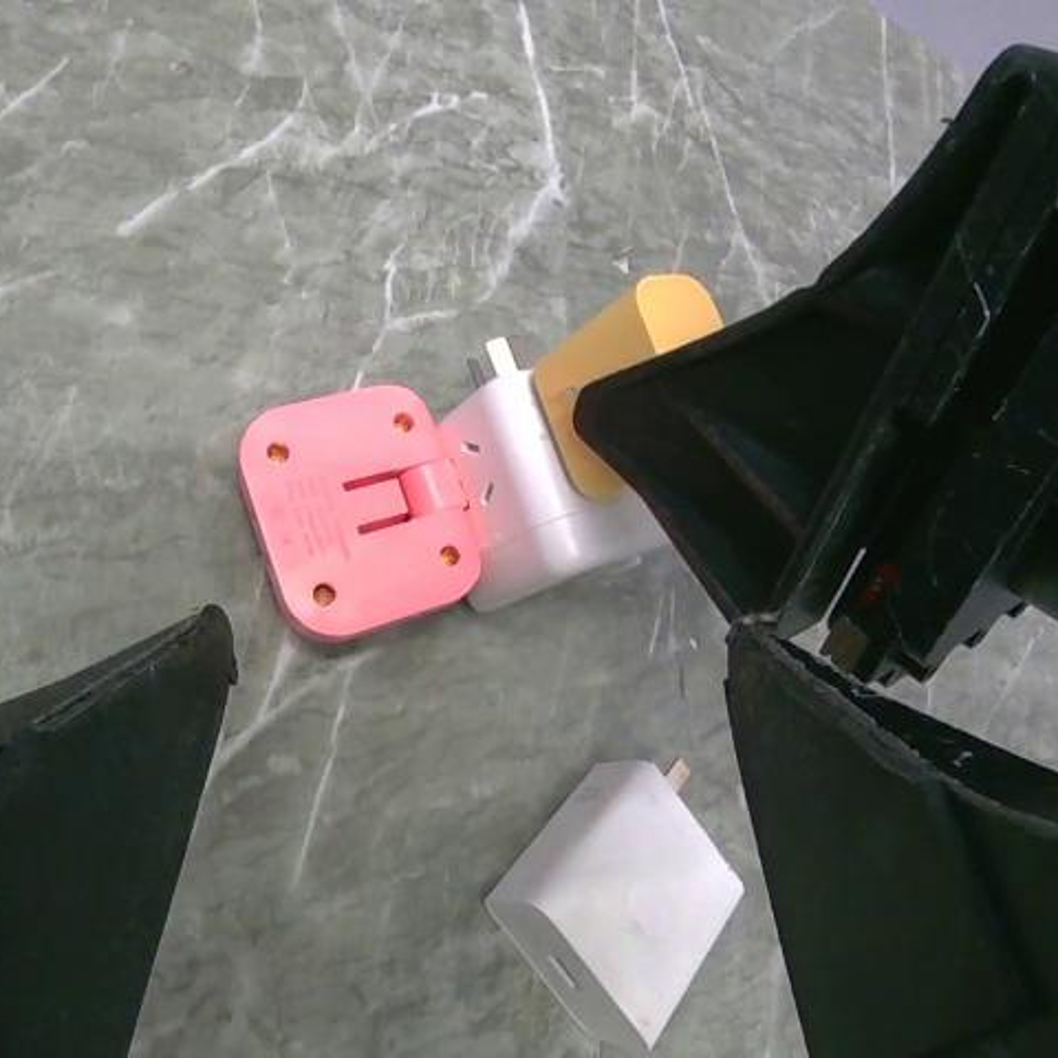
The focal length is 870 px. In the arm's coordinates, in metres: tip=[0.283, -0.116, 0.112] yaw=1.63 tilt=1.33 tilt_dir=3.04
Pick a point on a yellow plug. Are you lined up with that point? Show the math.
Yellow plug: pixel (662, 314)
Where the gripper would land if it went straight down: (281, 726)
Gap right in the image ≈ 0.043 m
Gap up in the image ≈ 0.083 m
Image right, in the arm's axes = (cos(yaw), sin(yaw)) = (cos(1.63), sin(1.63)) = (-0.059, 0.998)
Image up, in the arm's axes = (-sin(yaw), cos(yaw)) = (-0.998, -0.059)
Move = gap right × image right + gap up × image up = 0.043 × (-0.059, 0.998) + 0.083 × (-0.998, -0.059) = (-0.085, 0.038) m
Goal = tip + move = (0.283, -0.116) + (-0.085, 0.038) = (0.198, -0.078) m
Length of the move = √((-0.085)² + 0.038²) = 0.093 m
Lined up (within 0.02 m)? 0.093 ≥ 0.02, so no
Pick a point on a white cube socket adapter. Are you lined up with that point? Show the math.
White cube socket adapter: pixel (618, 898)
Where the gripper would land if it went straight down: (281, 726)
Gap right in the image ≈ 0.087 m
Gap up in the image ≈ -0.041 m
Image right, in the arm's axes = (cos(yaw), sin(yaw)) = (cos(1.63), sin(1.63)) = (-0.059, 0.998)
Image up, in the arm's axes = (-sin(yaw), cos(yaw)) = (-0.998, -0.059)
Move = gap right × image right + gap up × image up = 0.087 × (-0.059, 0.998) + (-0.041) × (-0.998, -0.059) = (0.036, 0.089) m
Goal = tip + move = (0.283, -0.116) + (0.036, 0.089) = (0.319, -0.027) m
Length of the move = √(0.036² + 0.089²) = 0.096 m
Lined up (within 0.02 m)? 0.096 ≥ 0.02, so no
